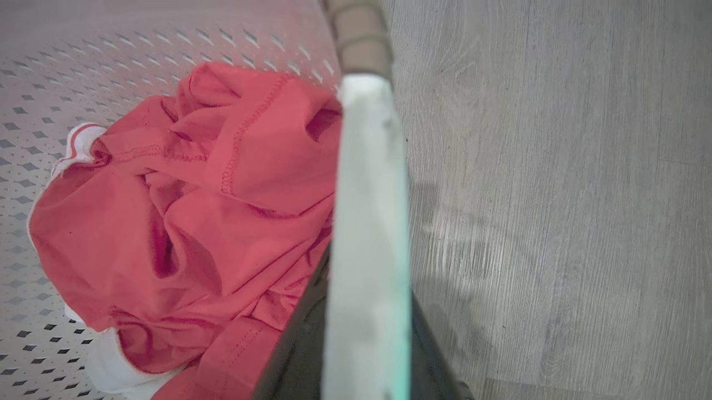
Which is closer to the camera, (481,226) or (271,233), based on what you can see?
(271,233)

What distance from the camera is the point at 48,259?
0.553 feet

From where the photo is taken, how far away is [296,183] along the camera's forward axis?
126mm

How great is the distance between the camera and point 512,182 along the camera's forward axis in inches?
14.07

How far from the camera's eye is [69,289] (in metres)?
0.170

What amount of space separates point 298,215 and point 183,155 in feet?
0.231

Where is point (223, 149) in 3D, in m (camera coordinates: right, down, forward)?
(-0.057, -0.022, 0.119)

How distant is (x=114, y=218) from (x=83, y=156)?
0.068 metres

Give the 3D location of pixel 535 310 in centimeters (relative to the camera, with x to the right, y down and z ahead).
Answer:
(23.2, 14.3, 34.5)

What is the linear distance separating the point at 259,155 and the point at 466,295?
0.329m

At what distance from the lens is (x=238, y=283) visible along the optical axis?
5.64 inches

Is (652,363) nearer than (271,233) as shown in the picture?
No

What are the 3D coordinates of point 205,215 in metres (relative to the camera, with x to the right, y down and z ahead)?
(-0.075, 0.008, 0.139)

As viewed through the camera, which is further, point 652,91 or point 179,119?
point 652,91

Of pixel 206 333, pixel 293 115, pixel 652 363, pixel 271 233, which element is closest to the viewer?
pixel 293 115

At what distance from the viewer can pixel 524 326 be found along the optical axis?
34.5 cm

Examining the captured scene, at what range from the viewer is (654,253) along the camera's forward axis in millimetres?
332

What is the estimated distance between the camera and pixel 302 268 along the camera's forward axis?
0.495ft

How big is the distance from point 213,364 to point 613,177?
1.533 feet

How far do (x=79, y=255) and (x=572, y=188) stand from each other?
19.21 inches

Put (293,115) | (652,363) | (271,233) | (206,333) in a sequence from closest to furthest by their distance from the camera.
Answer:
(293,115)
(271,233)
(206,333)
(652,363)

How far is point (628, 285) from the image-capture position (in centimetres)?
33.4

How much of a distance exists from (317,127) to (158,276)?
0.118m
